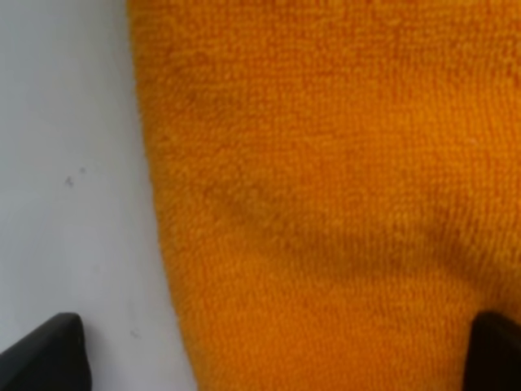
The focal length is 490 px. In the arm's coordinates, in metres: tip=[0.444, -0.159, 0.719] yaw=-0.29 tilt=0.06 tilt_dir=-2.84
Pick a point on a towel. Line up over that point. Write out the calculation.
Towel: pixel (334, 140)
Where the gripper would land: (277, 325)
Gap right in the image ~ 0.011 m
Gap up in the image ~ 0.047 m
Image right, in the arm's axes = (cos(yaw), sin(yaw)) = (cos(-0.29), sin(-0.29)) = (0.958, -0.286)
Image up, in the arm's axes = (-sin(yaw), cos(yaw)) = (0.286, 0.958)
Move = gap right * image right + gap up * image up = 0.011 * (0.958, -0.286) + 0.047 * (0.286, 0.958) = (0.024, 0.042) m
Goal = tip + move = (0.444, -0.159) + (0.024, 0.042) = (0.468, -0.117) m
Length of the move = sqrt(0.024**2 + 0.042**2) = 0.048 m
Lined up to begin with (within 0.02 m)? 0.048 >= 0.02, so no
